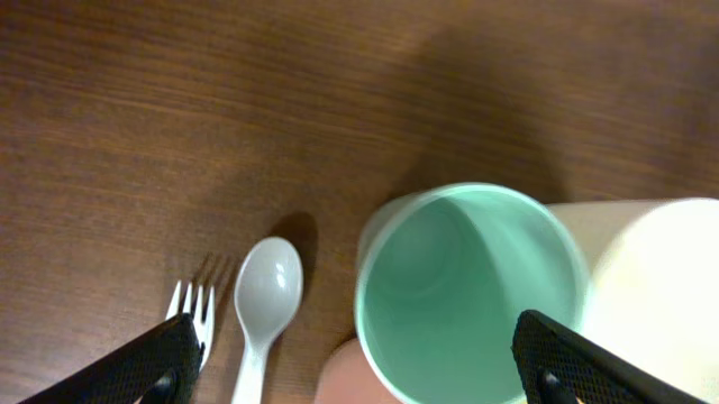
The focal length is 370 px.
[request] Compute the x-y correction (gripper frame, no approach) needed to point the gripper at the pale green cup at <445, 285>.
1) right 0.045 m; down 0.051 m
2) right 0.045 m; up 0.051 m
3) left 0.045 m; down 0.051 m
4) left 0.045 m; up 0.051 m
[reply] 1)
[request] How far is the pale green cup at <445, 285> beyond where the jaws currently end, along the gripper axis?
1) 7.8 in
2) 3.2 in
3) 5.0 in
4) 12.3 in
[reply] 2)
